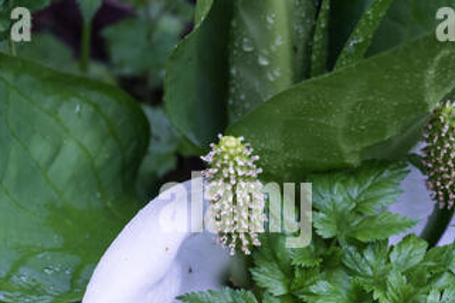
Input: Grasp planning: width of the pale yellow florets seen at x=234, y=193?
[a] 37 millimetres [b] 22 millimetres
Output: [b] 22 millimetres
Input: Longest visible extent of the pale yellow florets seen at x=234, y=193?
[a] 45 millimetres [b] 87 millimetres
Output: [a] 45 millimetres
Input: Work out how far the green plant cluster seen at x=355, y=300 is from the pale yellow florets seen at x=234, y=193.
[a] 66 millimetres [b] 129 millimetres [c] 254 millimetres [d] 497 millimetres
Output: [a] 66 millimetres
